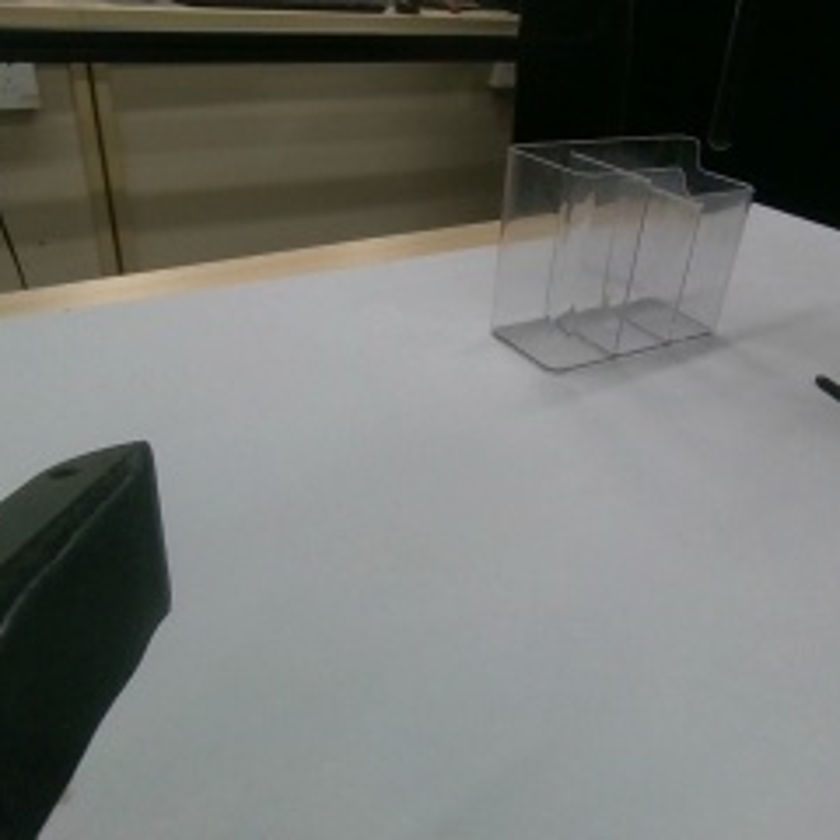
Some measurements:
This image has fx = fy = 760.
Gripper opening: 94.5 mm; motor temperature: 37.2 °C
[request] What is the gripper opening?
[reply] 94.5 mm
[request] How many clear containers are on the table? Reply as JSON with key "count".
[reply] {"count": 1}
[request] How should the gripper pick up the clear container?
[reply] Grip it gently by an upper wall, since the thin clear plastic could crack or flex.
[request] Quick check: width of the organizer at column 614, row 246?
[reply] 13.2 cm
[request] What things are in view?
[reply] A clear divided container on a white-covered table, a dark gripper finger, the tip of a dark object at the right edge, and a bench or cabinet behind.
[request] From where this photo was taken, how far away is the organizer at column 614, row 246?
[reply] 36.1 cm
